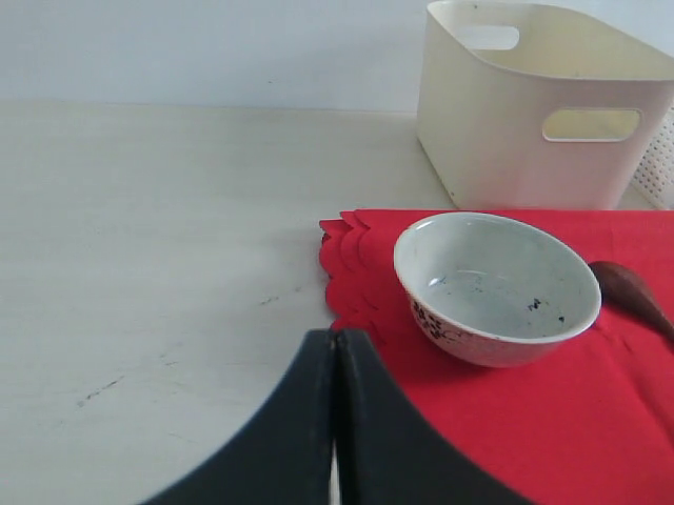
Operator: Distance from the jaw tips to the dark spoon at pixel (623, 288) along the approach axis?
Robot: About 22.1 cm
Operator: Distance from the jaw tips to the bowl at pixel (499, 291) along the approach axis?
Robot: About 21.5 cm
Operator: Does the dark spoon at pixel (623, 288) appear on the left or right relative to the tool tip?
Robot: Right
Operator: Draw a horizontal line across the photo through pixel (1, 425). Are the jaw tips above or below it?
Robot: Above
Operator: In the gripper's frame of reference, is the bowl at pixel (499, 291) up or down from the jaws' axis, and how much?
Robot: 9.2 cm down
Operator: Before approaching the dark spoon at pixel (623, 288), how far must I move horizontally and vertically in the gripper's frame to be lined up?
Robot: 19.6 cm to the right, then 9.3 cm down
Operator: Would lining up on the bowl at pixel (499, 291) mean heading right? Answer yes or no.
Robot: Yes
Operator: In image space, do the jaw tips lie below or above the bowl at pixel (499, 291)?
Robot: Below
